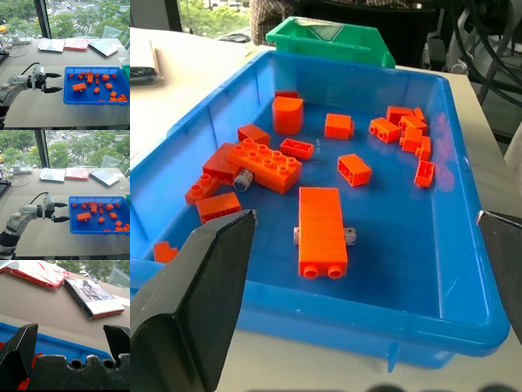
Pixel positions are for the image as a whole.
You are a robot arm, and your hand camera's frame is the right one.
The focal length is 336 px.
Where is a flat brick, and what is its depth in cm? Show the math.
Pixel: (321, 232)
Opposite edges: (295, 234), (344, 230)
Span in pixels = sqrt((344 - 295)**2 + (234 - 230)**2) = 49 px
True span ~ 3.2 cm
Distance = focal length * true span / span in pixels = 336 * 3.2 / 49 = 21.9 cm
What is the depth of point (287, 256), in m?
0.24
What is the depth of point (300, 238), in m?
0.22
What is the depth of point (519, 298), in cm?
8.2
